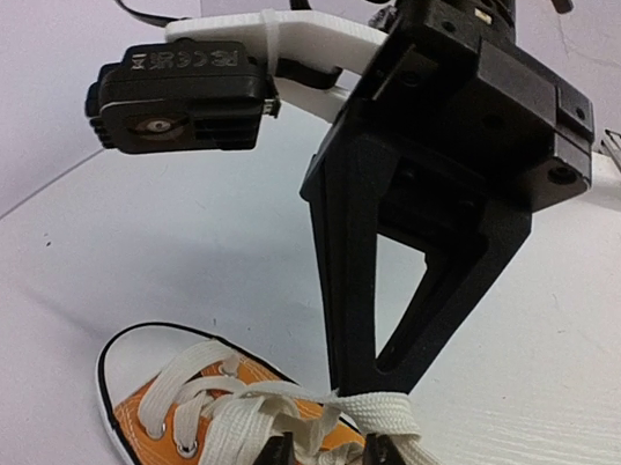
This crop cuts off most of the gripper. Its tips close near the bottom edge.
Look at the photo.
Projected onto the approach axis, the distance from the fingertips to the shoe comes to 3.9 cm.
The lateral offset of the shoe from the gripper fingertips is 5.7 cm to the left.
